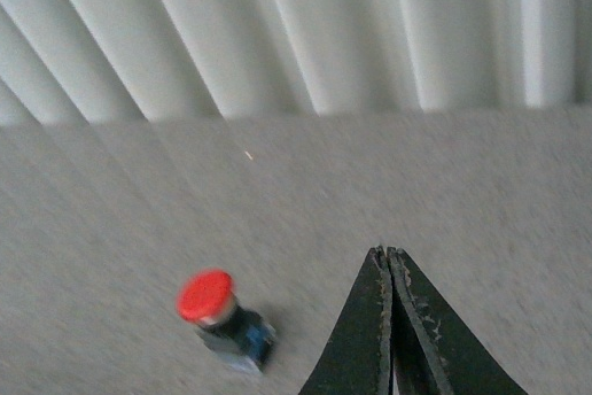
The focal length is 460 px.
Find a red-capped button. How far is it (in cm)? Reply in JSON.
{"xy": [203, 297], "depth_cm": 27.7}
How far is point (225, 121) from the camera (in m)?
0.652
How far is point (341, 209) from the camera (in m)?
0.437
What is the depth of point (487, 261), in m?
0.342
